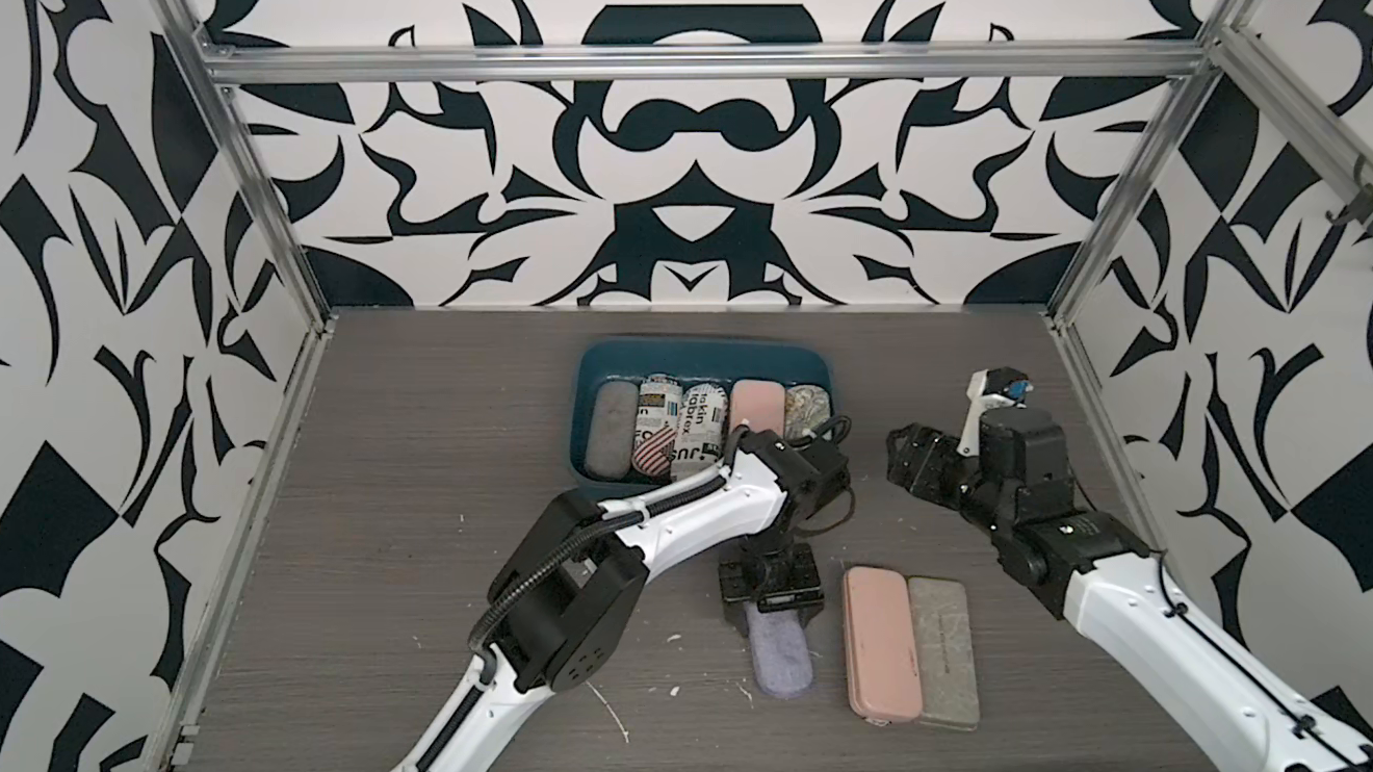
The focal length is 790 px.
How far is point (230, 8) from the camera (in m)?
0.911
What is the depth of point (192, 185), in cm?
96.5
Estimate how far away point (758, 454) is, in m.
0.708
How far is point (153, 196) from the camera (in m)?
0.888
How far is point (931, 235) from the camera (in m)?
1.185
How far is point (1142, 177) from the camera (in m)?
1.060
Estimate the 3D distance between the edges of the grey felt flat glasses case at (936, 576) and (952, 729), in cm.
16.4
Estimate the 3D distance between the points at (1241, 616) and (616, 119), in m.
0.971
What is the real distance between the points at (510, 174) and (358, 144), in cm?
20.1
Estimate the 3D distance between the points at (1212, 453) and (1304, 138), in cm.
36.8
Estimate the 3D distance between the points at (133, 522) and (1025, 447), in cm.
90.1
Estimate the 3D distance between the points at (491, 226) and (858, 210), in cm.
53.4
